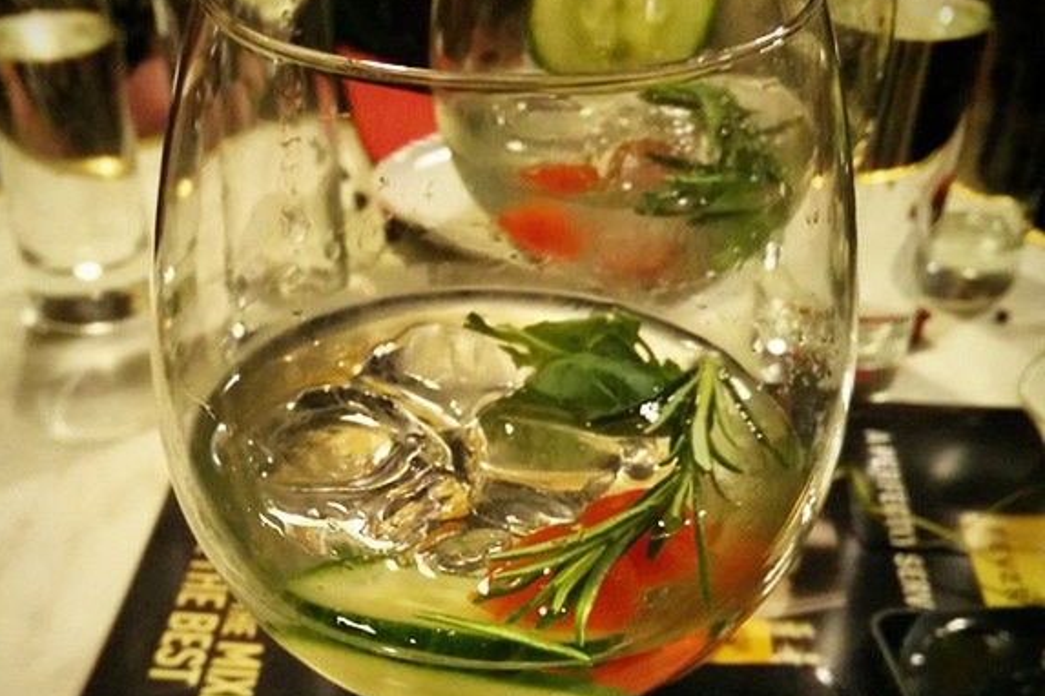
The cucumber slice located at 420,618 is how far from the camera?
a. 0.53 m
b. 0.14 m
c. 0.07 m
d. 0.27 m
d
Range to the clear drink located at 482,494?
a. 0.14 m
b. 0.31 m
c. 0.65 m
b
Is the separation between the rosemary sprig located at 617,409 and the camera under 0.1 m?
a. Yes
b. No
b
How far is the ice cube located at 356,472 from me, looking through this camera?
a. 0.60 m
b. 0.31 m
b
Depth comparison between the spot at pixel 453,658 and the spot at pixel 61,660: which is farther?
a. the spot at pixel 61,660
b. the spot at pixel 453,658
a
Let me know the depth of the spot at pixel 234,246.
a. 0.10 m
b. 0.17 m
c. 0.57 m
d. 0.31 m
d
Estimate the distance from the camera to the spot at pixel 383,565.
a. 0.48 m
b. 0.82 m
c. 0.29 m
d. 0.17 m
c
